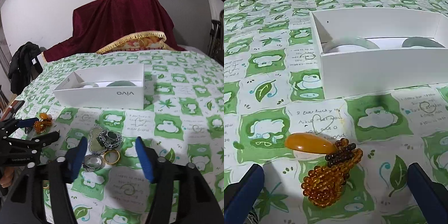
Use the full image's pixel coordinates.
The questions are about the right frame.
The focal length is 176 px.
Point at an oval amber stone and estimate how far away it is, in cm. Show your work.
Location: (310, 143)
Opposite edges: (285, 140), (335, 146)
Size in pixels = sqrt((335 - 285)^2 + (146 - 140)^2) = 50 px
True size ≈ 3.4 cm
Depth = focal length * true size / size in pixels = 176 * 3.4 / 50 = 12.0 cm
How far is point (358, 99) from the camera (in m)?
0.148
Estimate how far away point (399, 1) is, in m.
0.312
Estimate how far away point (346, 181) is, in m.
0.109
